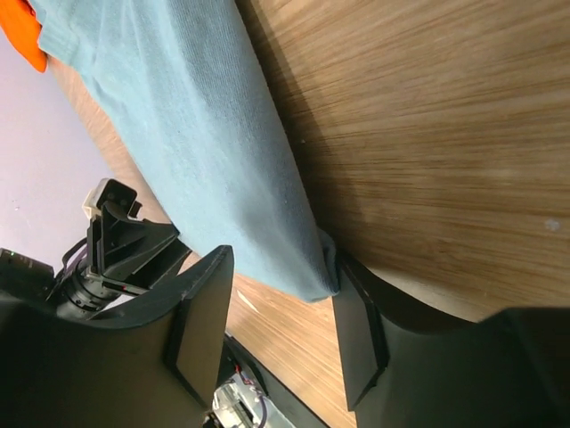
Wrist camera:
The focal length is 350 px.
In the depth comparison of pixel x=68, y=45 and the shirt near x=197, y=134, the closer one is the shirt near x=197, y=134.
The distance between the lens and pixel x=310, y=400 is 35 cm.
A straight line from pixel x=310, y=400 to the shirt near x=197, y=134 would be 31 cm long.
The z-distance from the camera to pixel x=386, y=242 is 12 cm.
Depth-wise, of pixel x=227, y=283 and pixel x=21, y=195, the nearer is pixel x=227, y=283.
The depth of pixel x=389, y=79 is 9 cm.
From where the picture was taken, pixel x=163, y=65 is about 14 cm away.
